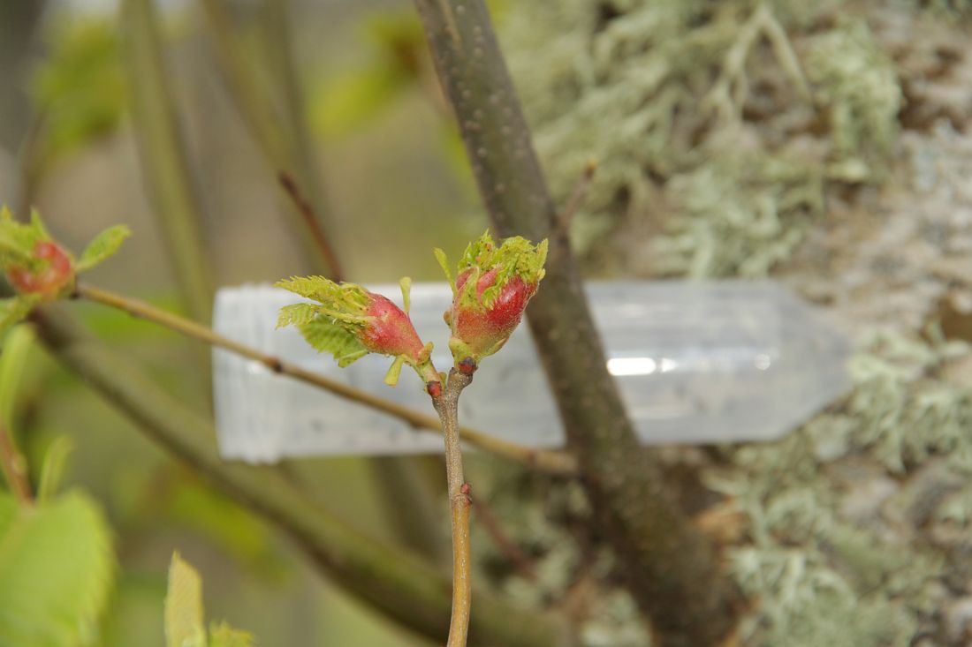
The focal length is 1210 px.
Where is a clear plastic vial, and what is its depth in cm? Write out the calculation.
Pixel: (509, 397)
Endpoints: (217, 393), (845, 354)
Apparent size = √((845 − 217)² + (393 − 354)²) = 629 px
Physical size ≈ 11.9 cm
Distance from the camera = focal length × physical size ÷ apparent size = 1210 × 11.9 ÷ 629 = 22.9 cm
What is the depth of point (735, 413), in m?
0.23
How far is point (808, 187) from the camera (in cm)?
22.1
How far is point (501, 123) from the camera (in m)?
0.17
